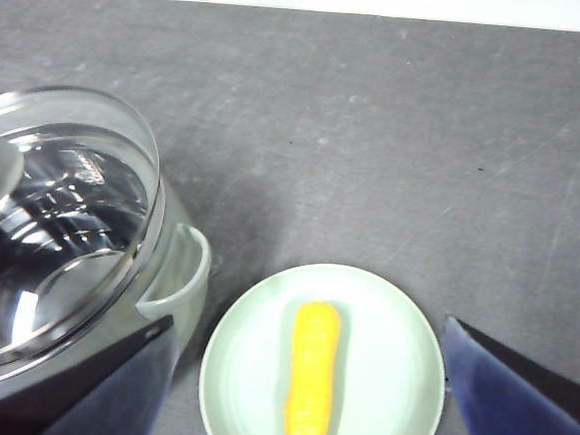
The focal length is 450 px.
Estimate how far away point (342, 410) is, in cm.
37.5
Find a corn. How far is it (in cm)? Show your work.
Pixel: (317, 328)
Edges: (290, 377), (333, 381)
Size in the image = sqrt((333 - 290)^2 + (381 - 377)^2) = 43 px
Real size ≈ 3.4 cm
Depth = focal length * real size / size in the image = 450 * 3.4 / 43 = 35.6 cm
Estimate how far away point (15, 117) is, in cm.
38.2
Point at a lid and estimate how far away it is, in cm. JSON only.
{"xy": [69, 164], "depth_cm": 41.6}
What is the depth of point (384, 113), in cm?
57.7
